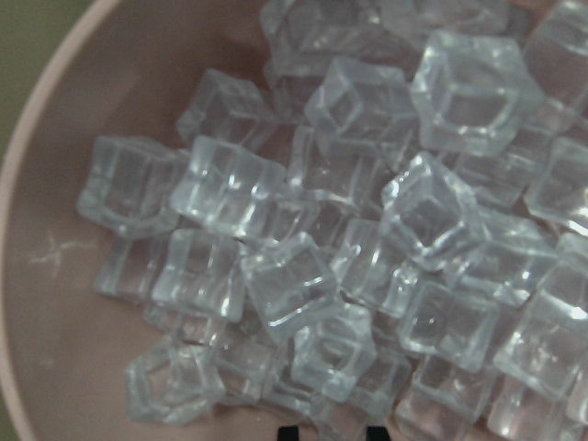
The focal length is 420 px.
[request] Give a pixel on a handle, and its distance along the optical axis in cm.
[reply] I can't see the handle here.
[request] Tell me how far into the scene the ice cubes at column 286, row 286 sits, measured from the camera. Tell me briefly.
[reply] Its depth is about 13.0 cm.
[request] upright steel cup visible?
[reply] no
